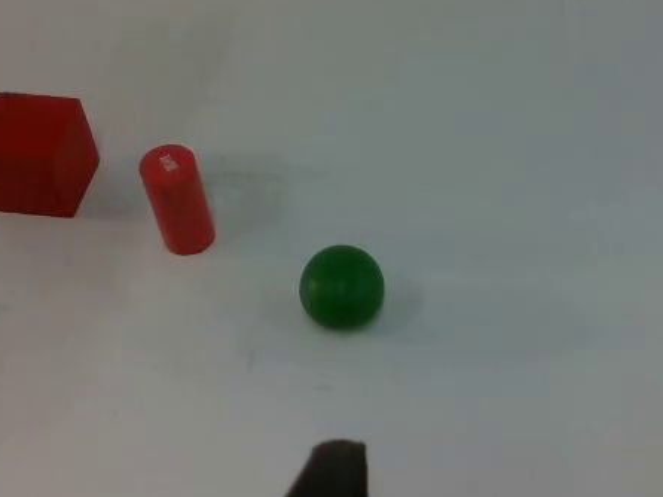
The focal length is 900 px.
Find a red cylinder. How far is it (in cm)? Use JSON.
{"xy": [167, 167], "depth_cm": 46.4}
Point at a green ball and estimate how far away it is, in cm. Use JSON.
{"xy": [342, 281], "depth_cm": 44.8}
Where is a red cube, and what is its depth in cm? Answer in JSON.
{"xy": [28, 149], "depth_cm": 48.9}
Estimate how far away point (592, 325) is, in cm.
47.4
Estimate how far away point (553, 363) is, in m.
0.459
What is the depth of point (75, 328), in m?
0.473
